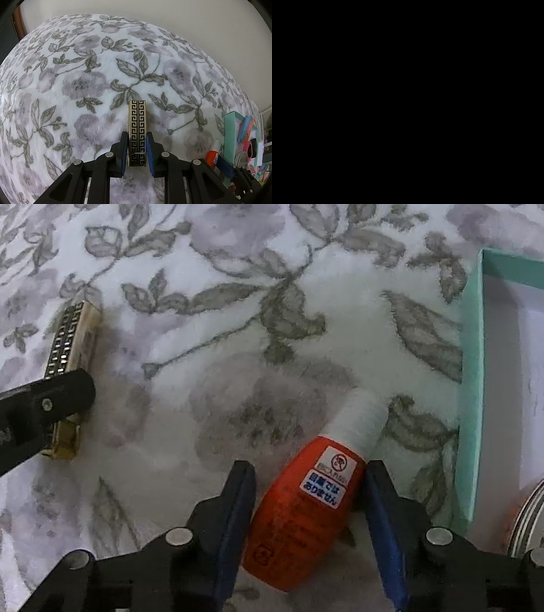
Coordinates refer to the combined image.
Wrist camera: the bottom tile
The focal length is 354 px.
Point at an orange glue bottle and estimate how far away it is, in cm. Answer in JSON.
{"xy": [307, 513], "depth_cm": 10.2}
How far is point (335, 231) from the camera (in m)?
0.173
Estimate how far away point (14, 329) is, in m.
0.175
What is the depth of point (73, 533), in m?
0.122
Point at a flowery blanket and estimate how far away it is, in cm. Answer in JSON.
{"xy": [241, 214], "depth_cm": 18.6}
